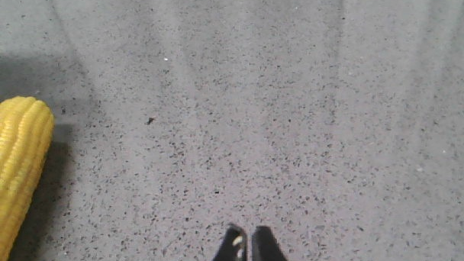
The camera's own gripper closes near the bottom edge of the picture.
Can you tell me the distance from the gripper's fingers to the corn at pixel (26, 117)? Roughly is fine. 21 centimeters
